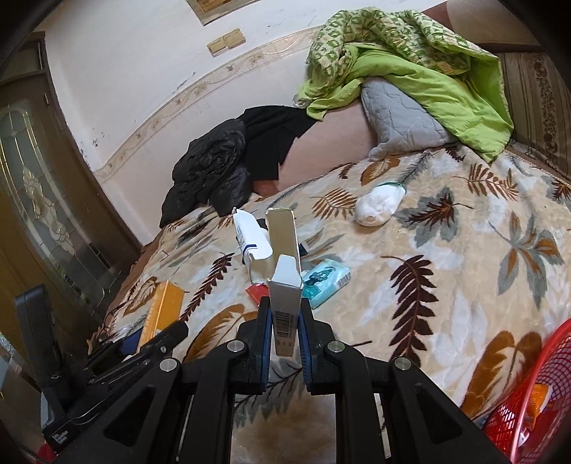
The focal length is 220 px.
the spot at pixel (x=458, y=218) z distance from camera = 0.260 m
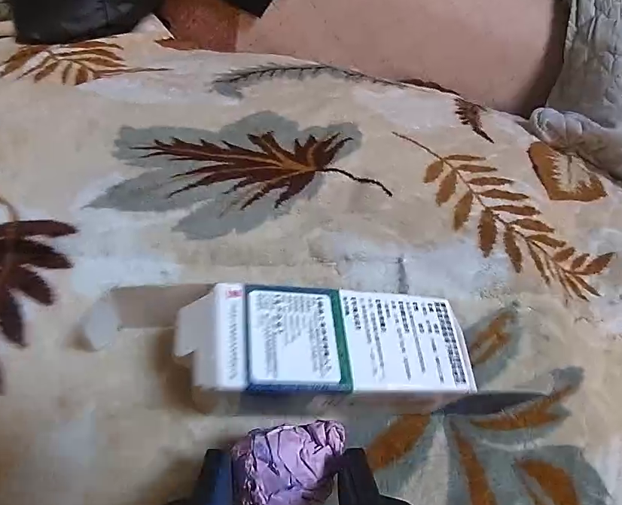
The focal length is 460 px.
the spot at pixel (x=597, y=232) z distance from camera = 0.324 m
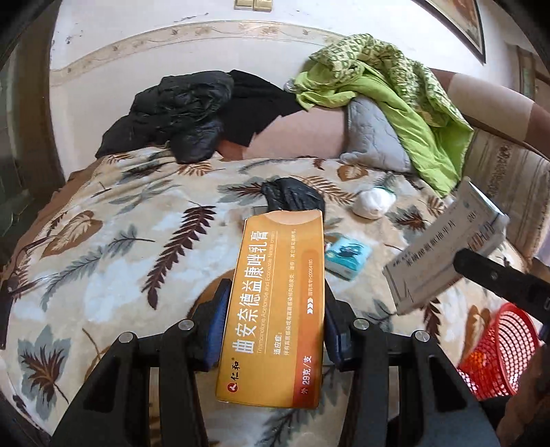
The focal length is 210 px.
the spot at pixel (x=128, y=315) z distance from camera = 0.187 m
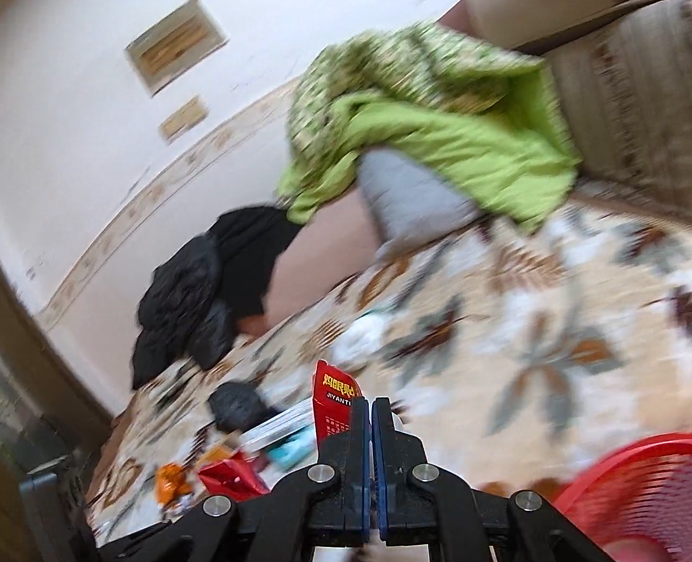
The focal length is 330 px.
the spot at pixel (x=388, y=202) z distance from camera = 0.715 m
